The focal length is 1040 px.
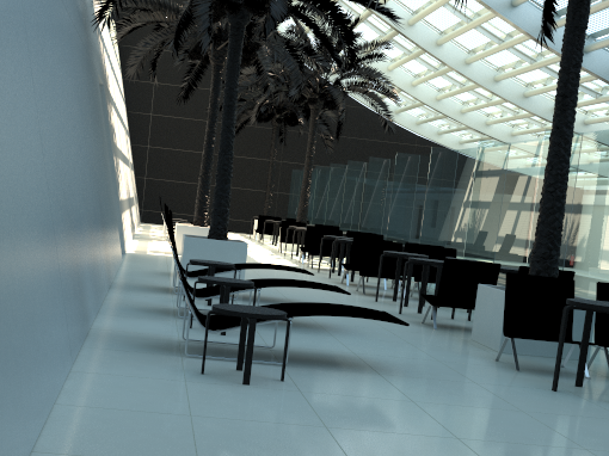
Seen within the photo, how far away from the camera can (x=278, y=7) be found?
598 inches

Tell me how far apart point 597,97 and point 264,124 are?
17052 millimetres

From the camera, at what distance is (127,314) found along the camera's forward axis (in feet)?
35.1

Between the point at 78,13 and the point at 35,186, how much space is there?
27.5 feet

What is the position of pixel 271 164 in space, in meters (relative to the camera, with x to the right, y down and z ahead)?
(-1.22, -2.29, 38.47)

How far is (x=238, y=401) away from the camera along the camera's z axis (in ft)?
22.0

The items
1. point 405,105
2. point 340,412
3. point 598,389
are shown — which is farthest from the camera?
point 405,105

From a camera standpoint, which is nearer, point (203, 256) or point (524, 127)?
point (203, 256)

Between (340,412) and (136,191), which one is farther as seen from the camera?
(136,191)

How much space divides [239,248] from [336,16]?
390cm

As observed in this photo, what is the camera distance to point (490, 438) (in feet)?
21.1

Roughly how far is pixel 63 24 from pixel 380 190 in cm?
1480

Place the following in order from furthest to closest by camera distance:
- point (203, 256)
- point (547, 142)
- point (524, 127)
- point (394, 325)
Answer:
1. point (524, 127)
2. point (203, 256)
3. point (547, 142)
4. point (394, 325)

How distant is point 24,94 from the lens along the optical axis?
259 inches

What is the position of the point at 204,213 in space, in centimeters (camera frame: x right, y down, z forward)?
(-216, -31, 2252)

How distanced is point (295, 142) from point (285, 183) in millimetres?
1631

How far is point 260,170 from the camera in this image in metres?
41.6

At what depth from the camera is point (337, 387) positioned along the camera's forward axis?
7686 millimetres

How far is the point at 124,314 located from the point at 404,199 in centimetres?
1248

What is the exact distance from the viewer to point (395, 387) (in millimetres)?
8000

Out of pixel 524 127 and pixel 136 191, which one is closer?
pixel 524 127

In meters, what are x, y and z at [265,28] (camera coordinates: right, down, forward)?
(-0.56, -2.79, 15.01)

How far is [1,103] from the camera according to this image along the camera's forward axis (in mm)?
5488
